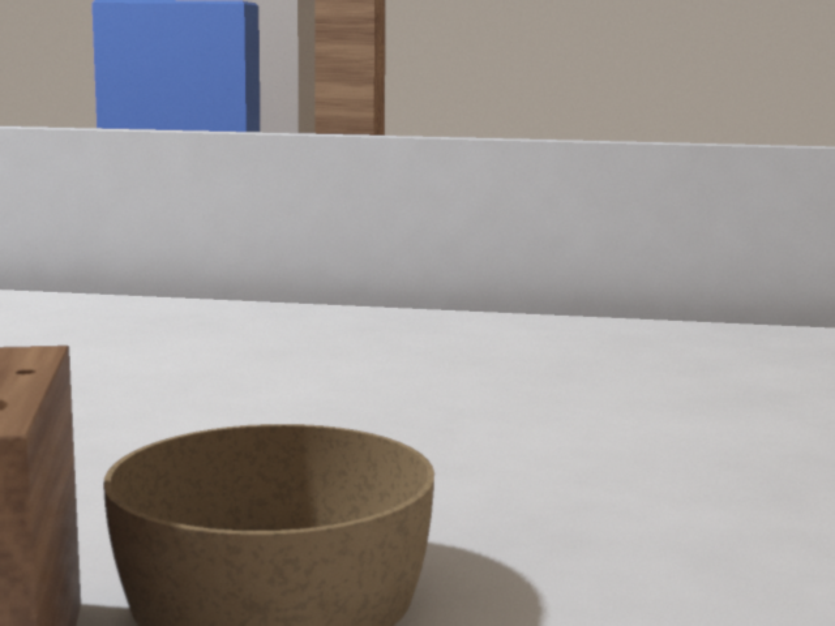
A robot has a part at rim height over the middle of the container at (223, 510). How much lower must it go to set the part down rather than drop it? 34 millimeters.
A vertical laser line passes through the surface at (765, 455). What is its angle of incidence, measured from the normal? 0 deg.
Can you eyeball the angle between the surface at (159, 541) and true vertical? 2 deg.
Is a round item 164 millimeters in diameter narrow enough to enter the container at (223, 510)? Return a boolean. False
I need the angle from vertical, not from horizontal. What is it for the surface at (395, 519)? 0 deg.
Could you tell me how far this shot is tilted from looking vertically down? 78 deg.
